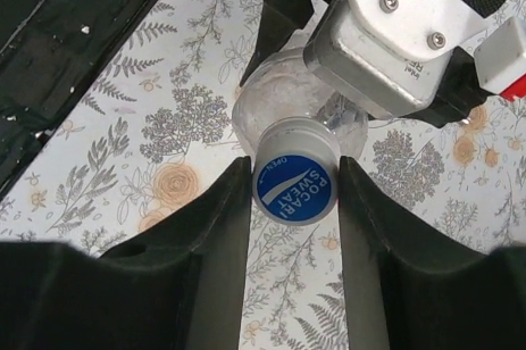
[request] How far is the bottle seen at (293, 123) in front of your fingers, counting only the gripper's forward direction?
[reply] Something like 0.014 m.
